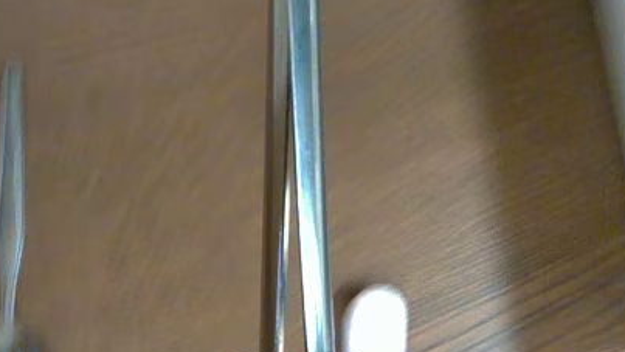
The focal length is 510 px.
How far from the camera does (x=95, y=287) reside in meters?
0.19

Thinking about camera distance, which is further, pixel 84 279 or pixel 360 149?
pixel 360 149

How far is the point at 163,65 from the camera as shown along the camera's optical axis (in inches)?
8.53

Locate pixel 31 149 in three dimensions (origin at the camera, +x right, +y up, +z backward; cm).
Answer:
(-11.3, 1.1, -20.0)

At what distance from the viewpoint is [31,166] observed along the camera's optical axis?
0.653ft

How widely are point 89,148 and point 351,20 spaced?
0.418 ft

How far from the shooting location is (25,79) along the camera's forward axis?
0.677ft

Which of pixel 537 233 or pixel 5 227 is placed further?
pixel 537 233

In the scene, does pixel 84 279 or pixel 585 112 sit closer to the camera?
pixel 84 279

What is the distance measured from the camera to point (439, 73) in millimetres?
235

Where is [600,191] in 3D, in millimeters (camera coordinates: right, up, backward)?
(133, -7, -234)

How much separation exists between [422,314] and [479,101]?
0.10 m

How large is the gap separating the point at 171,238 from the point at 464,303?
4.94 inches

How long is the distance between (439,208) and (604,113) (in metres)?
0.10

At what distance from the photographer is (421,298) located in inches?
8.27

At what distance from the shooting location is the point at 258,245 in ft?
0.67

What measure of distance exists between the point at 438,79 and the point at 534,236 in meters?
0.08

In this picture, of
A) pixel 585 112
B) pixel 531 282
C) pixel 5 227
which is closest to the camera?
pixel 5 227

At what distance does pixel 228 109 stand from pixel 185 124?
0.064ft

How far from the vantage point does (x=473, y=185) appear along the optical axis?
225mm

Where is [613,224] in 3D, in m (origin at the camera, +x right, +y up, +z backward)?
(0.138, -0.022, -0.231)

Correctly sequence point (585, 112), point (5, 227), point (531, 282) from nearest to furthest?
1. point (5, 227)
2. point (531, 282)
3. point (585, 112)

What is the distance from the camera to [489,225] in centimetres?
22.2
